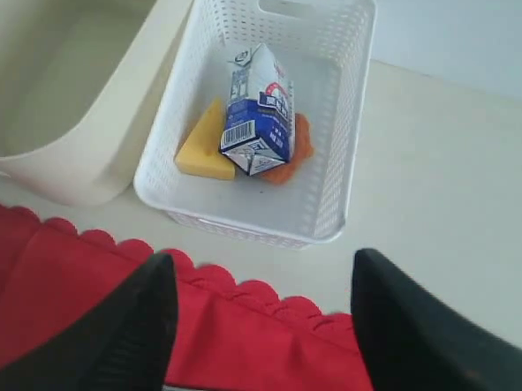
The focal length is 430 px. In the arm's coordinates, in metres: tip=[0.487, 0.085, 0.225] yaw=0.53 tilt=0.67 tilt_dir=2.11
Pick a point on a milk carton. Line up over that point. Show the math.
Milk carton: pixel (258, 113)
Going straight down, the gripper lands at: (254, 296)
Gap right in the picture ≈ -0.001 m
Gap up in the picture ≈ 0.137 m
Picture right, in the arm's axes = (cos(yaw), sin(yaw)) = (cos(0.53), sin(0.53)) = (0.863, 0.506)
Picture up, in the arm's axes = (-sin(yaw), cos(yaw)) = (-0.506, 0.863)
Move = gap right · picture right + gap up · picture up = -0.001 · (0.863, 0.506) + 0.137 · (-0.506, 0.863) = (-0.070, 0.118) m
New position = tip + move = (0.487, 0.085) + (-0.070, 0.118) = (0.417, 0.203) m
Length of the move = √((-0.070)² + 0.118²) = 0.137 m
Lined up before the move (within 0.02 m)? 0.137 ≥ 0.02, so no
